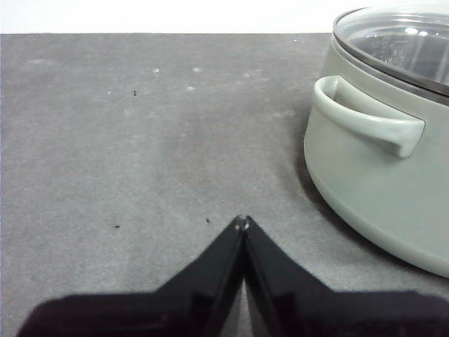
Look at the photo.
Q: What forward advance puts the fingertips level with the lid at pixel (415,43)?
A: 9.2 inches
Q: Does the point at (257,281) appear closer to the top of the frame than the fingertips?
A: no
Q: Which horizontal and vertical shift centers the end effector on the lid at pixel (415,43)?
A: right by 6.6 inches, up by 2.4 inches
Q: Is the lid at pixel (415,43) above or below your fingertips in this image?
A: above
